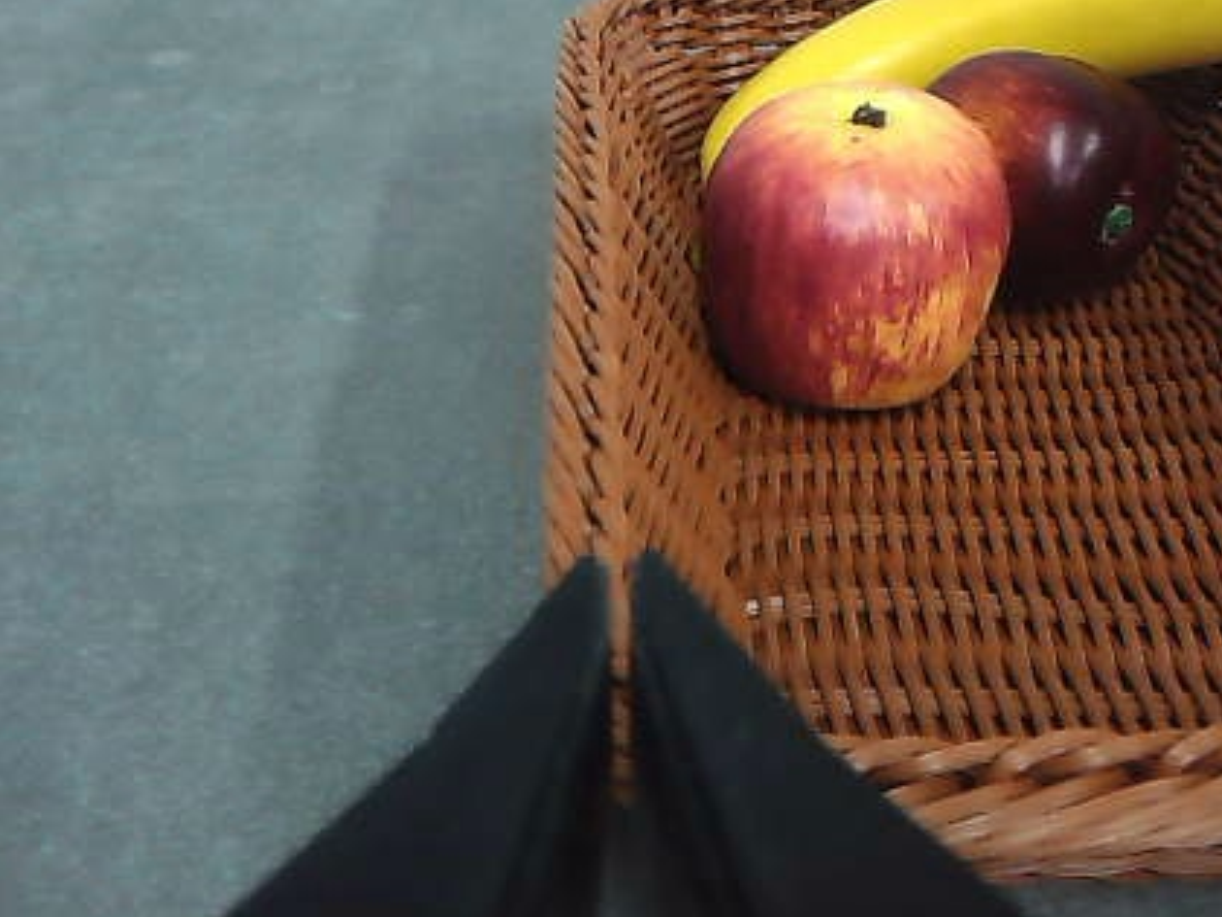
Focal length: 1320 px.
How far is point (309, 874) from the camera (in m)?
0.07
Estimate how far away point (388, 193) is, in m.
0.43
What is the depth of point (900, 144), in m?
0.29
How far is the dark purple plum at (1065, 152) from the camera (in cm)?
34.0
